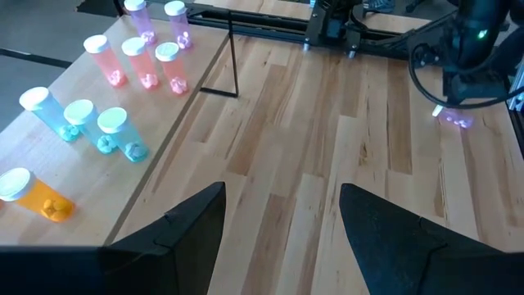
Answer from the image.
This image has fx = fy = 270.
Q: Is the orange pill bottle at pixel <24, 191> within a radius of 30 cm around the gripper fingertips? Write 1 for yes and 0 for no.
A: 1
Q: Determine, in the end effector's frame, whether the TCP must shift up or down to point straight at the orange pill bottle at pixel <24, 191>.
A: down
